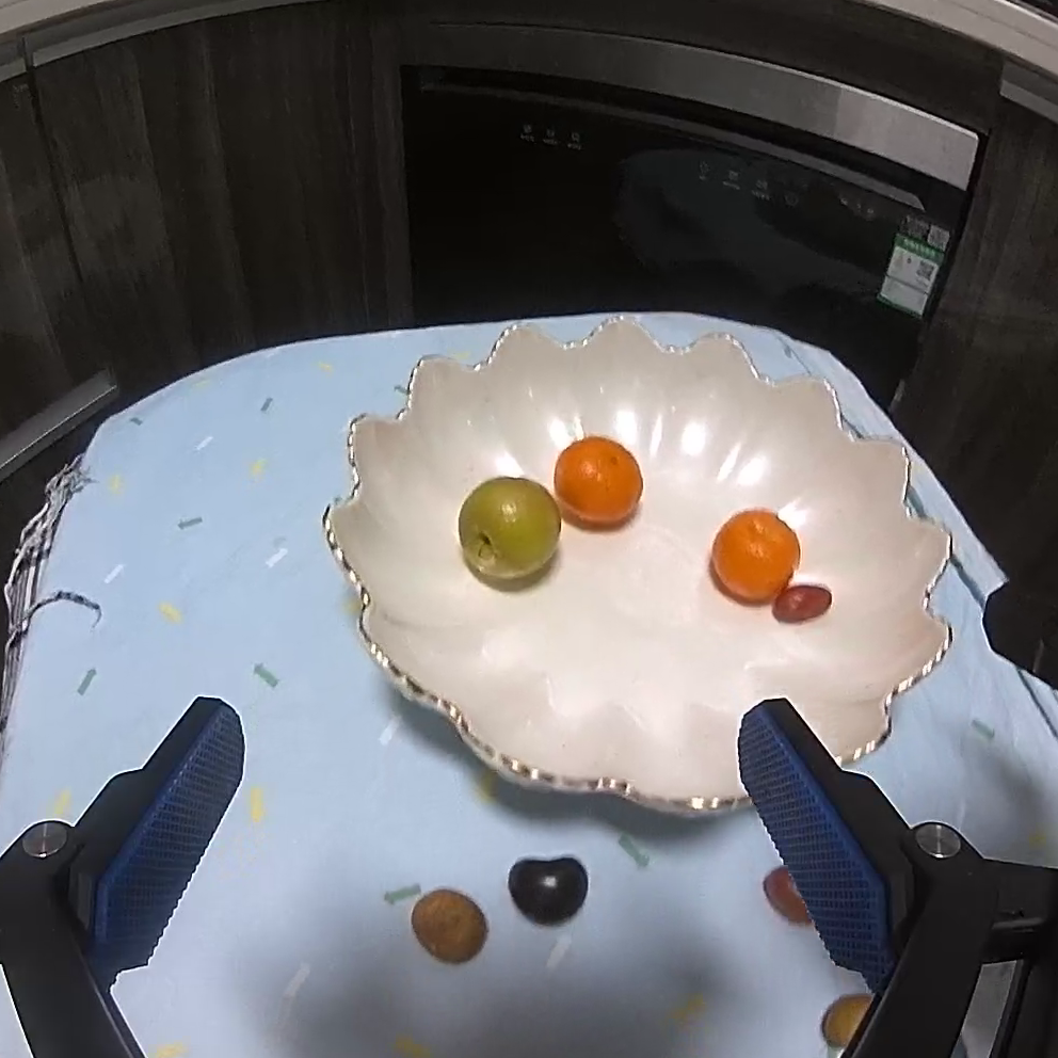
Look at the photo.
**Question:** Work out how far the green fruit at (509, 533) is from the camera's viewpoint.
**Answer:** I'd estimate 0.290 m.

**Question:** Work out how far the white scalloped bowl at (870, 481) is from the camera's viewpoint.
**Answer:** I'd estimate 0.300 m.

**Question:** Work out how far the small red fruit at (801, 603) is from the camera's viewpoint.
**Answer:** I'd estimate 0.287 m.

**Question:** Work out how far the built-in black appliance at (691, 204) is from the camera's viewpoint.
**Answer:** I'd estimate 0.529 m.

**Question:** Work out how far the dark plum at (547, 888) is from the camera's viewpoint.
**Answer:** I'd estimate 0.202 m.

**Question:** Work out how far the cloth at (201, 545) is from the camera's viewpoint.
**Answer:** I'd estimate 0.336 m.

